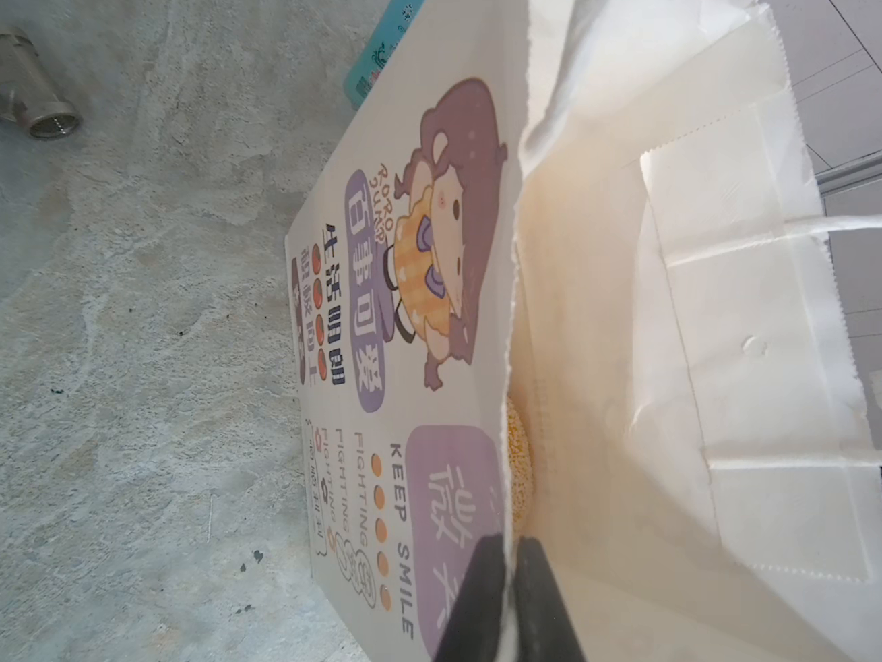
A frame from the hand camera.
Is the grey metal pipe fitting near 14,81 right of the gripper or left of it?

left

can u tell if the tall white paper bag near 683,323 is left or right of gripper

right

